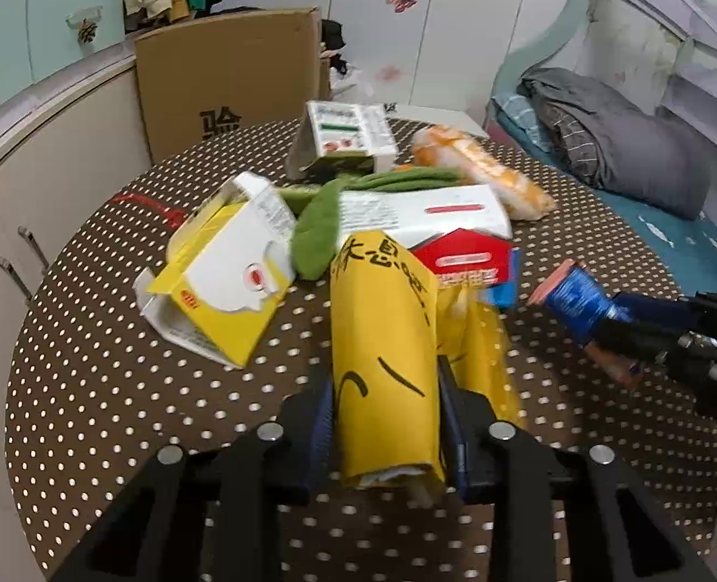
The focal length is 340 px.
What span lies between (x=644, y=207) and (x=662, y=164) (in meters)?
0.20

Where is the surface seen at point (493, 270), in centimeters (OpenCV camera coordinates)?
(8.2, -1.2, 19.4)

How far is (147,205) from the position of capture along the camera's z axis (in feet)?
0.81

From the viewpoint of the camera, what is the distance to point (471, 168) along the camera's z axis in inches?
9.45

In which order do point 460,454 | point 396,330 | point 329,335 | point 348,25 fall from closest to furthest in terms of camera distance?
point 460,454
point 396,330
point 329,335
point 348,25

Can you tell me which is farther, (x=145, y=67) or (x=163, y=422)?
(x=145, y=67)

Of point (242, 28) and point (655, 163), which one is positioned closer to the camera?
point (242, 28)

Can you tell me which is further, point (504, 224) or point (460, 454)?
point (504, 224)

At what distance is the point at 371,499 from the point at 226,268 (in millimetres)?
125

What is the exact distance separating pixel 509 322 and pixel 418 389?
0.408 feet

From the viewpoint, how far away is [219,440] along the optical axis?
0.14m

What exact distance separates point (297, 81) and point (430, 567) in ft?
2.71

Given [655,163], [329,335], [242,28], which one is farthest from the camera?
[655,163]

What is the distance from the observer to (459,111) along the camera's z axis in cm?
135.4

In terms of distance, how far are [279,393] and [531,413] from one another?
12.7 centimetres

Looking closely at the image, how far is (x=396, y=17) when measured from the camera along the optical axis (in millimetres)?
1042

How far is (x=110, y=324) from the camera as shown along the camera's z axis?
16.8 cm

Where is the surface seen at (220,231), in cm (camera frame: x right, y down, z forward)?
(-6.9, -2.9, 15.7)

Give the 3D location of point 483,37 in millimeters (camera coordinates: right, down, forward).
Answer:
(522, -1102, 1091)

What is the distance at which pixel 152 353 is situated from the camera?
0.16 meters

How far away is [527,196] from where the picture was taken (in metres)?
0.23

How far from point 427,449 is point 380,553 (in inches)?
2.86

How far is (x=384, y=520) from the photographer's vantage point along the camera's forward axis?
0.12 meters
